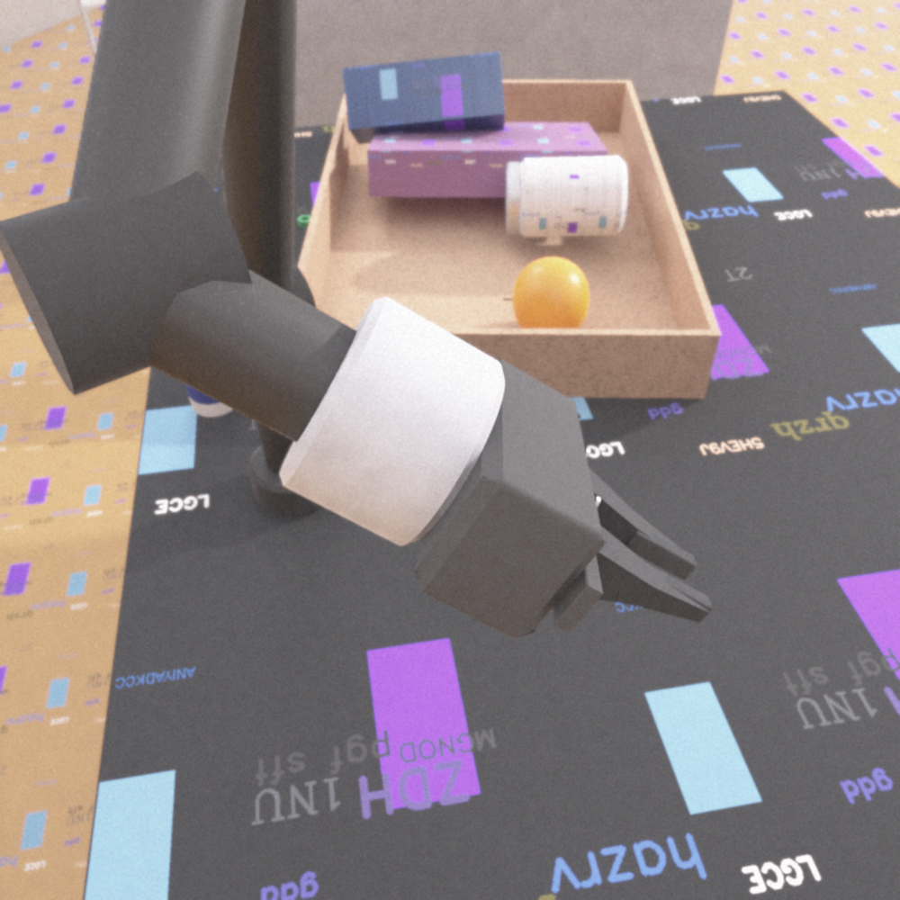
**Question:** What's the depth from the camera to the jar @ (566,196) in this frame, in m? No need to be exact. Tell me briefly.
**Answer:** That's 0.92 m.

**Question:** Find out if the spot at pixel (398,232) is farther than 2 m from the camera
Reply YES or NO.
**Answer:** NO

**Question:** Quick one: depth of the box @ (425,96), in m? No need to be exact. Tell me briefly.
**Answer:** About 1.02 m.

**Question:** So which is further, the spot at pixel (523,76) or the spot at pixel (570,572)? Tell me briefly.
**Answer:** the spot at pixel (523,76)

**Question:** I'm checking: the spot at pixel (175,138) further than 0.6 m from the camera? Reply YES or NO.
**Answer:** NO

